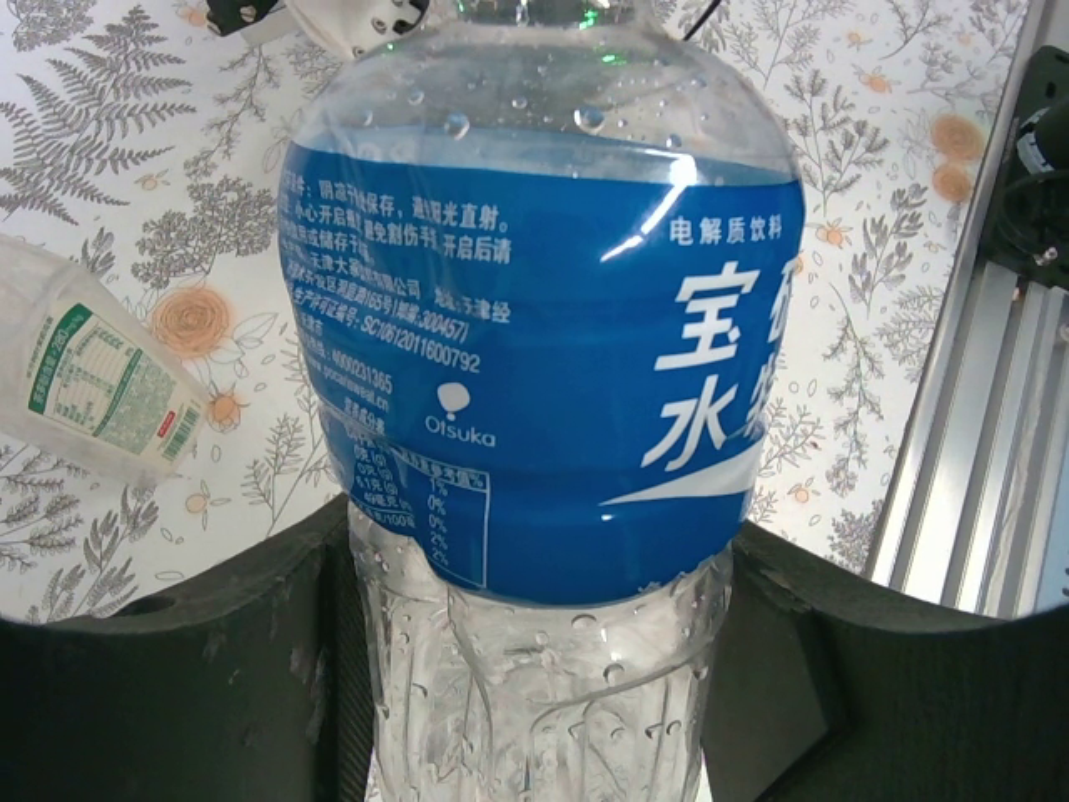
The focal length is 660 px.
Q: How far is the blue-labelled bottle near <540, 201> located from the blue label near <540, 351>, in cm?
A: about 1.4 cm
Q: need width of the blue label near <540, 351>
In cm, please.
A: about 5.4 cm
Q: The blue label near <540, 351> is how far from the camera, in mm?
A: about 62 mm
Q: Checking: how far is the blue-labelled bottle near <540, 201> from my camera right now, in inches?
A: about 2.3 in
